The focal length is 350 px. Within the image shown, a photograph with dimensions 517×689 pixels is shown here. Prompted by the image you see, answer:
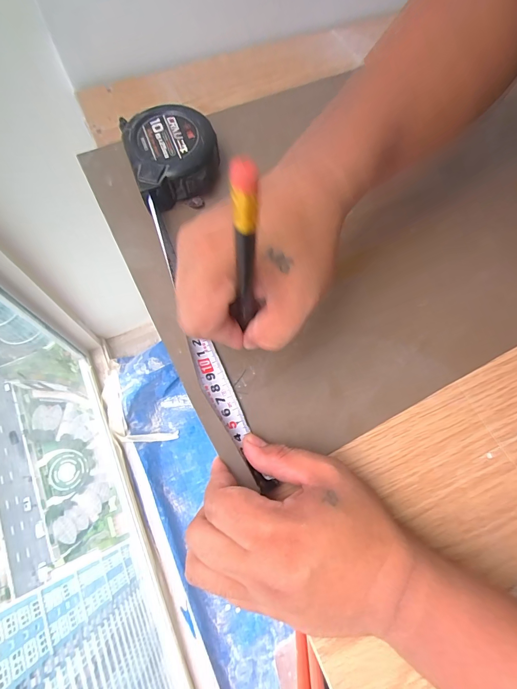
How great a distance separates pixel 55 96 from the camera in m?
0.423

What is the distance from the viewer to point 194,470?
829 mm

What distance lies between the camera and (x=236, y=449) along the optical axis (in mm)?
239

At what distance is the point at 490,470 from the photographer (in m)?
0.254

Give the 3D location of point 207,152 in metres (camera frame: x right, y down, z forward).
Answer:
(-0.045, -0.169, 0.305)

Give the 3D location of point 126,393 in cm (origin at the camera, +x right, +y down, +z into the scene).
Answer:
(-31.8, 11.8, 83.4)

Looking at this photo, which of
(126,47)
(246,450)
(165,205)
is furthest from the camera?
(126,47)

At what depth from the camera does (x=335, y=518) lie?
18.1 centimetres

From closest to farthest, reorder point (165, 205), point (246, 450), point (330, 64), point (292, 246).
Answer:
point (292, 246) → point (246, 450) → point (165, 205) → point (330, 64)

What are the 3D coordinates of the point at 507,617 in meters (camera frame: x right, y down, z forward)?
(0.116, 0.127, 0.161)

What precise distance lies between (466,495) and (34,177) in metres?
0.680

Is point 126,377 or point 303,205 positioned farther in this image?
point 126,377

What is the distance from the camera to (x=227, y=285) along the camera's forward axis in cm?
17.6

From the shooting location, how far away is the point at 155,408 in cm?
87.9

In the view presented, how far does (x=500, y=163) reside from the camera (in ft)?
1.189

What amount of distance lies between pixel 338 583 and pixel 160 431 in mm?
747

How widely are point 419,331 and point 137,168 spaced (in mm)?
280

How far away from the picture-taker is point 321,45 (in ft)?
1.396

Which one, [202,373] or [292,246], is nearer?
[292,246]

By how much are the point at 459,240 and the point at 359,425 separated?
0.204 m

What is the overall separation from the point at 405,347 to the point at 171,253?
21.5cm

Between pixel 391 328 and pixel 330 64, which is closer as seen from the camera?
pixel 391 328
